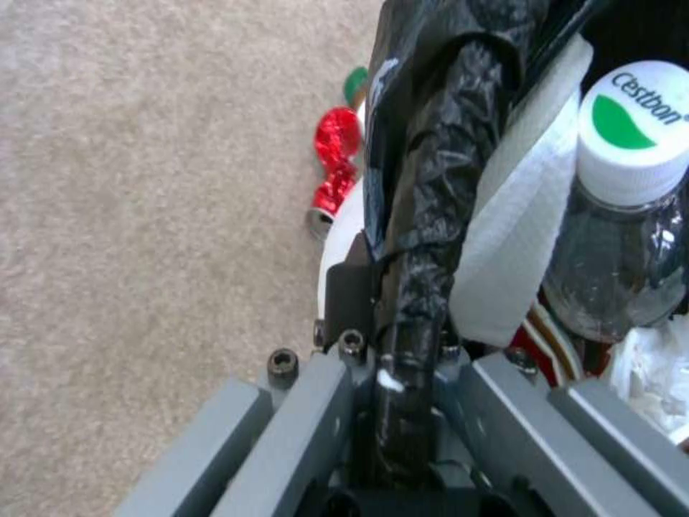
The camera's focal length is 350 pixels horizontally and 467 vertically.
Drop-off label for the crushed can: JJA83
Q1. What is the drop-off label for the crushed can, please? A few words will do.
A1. The label is JJA83.

Q2. From the camera, how far is the surface at (268, 96)?
A2. about 441 millimetres

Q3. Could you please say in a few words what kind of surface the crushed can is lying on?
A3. Beige carpet

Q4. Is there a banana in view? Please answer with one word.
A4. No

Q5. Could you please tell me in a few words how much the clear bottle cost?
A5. Sorry, the photo can't show that.

Q6. Which of the two, the green cap @ (355, 83) or the crushed red can @ (336, 169), is further from the camera?
A6. the green cap

Q7. Estimate how far from the lens the surface at (291, 281) is.
A7. about 364 millimetres

Q8. closest to cam between the surface at (132, 205) and the surface at (359, 55)?
A8. the surface at (132, 205)

